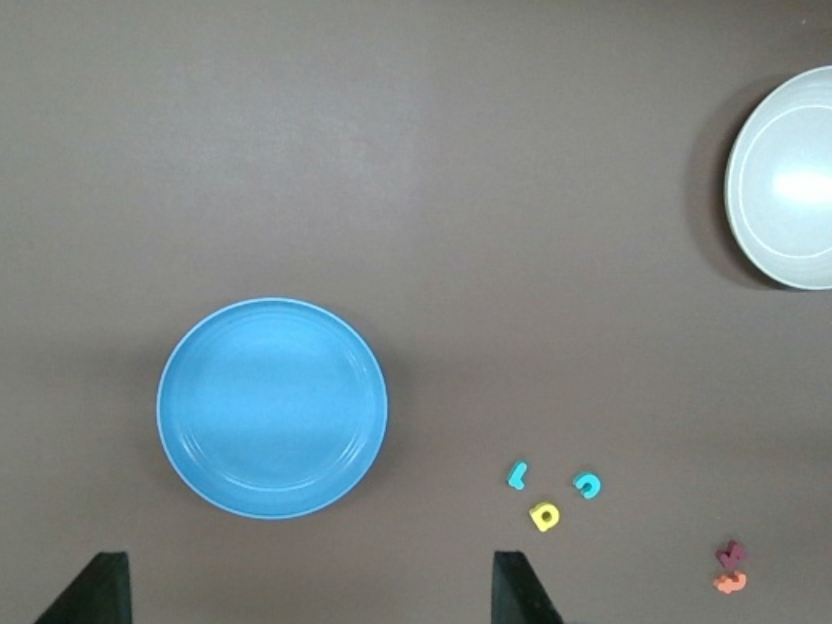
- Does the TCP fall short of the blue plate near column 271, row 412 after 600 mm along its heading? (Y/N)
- N
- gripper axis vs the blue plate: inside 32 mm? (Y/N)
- N
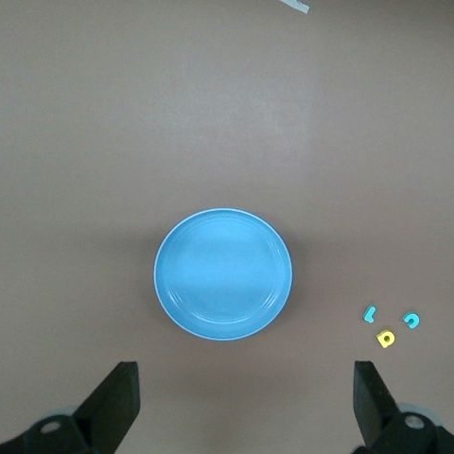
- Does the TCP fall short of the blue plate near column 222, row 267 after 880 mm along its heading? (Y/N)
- N
